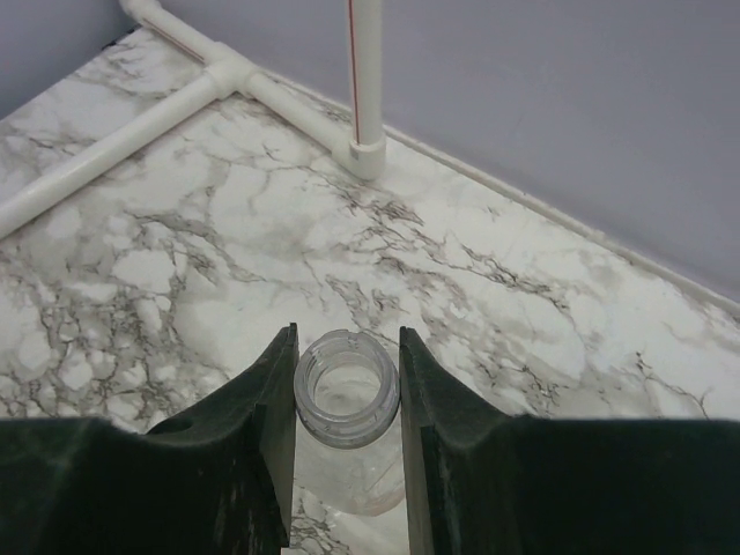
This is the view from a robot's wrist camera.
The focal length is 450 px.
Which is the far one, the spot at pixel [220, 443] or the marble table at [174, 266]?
the marble table at [174, 266]
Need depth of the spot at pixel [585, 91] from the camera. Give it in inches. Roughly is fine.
approximately 13 in
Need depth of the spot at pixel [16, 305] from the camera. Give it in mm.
approximately 376 mm
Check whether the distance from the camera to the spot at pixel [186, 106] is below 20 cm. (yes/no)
no
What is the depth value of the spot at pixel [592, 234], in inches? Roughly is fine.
approximately 16 in
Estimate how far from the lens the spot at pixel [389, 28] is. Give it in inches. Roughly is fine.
approximately 15 in
